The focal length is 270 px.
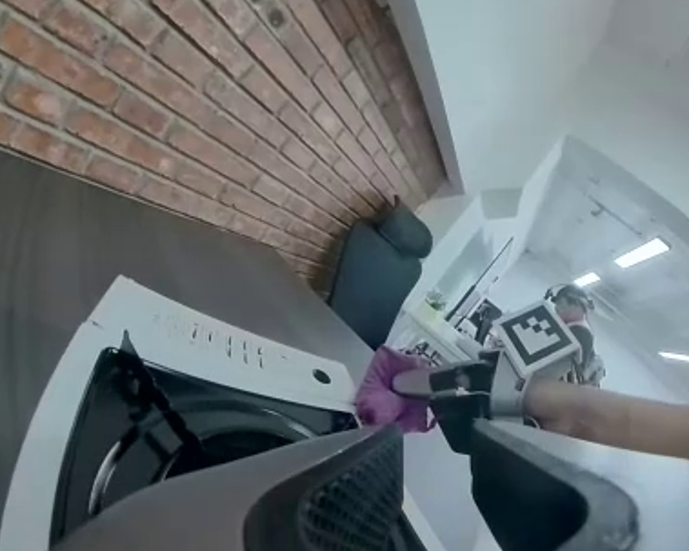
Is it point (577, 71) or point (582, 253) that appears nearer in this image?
point (577, 71)

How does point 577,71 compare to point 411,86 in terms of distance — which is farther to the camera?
point 577,71

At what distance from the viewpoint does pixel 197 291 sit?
43.9 centimetres

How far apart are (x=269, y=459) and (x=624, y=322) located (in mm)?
6205

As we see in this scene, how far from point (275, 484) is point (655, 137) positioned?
6.772ft

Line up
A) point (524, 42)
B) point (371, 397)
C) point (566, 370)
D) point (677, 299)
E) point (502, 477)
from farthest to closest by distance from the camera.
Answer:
1. point (677, 299)
2. point (524, 42)
3. point (371, 397)
4. point (566, 370)
5. point (502, 477)

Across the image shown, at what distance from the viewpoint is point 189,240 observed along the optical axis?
21.91 inches

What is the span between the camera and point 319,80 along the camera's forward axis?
2.025ft

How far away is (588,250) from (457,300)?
3.083 metres

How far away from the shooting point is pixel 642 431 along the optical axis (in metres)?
0.117

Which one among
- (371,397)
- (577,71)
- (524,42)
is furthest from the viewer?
(577,71)

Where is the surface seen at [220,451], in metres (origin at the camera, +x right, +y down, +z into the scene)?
(-0.079, 0.102, 0.151)

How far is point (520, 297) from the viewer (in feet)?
13.228

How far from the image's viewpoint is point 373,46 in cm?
61.6

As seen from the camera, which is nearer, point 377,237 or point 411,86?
point 411,86

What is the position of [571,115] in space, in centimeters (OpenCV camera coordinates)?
(121.8, -97.0, 109.9)

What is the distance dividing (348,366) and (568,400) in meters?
0.409

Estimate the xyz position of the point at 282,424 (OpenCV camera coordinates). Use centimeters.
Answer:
(-5.1, 11.0, 19.9)

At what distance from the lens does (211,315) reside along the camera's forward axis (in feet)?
1.358

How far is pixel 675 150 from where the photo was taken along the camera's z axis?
0.752 meters

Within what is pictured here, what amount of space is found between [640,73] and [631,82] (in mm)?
140

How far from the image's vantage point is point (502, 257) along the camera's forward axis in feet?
7.688

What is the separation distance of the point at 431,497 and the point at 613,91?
7.117 ft
